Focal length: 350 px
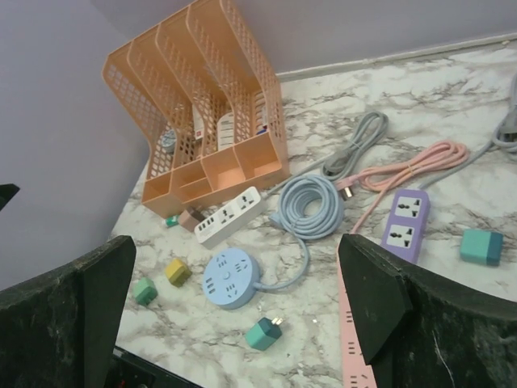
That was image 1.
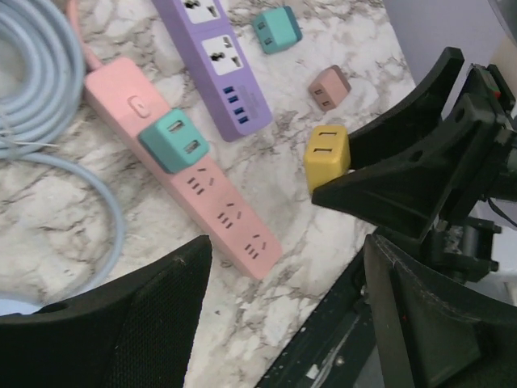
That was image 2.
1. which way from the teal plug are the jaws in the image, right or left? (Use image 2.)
right
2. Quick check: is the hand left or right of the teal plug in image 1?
left
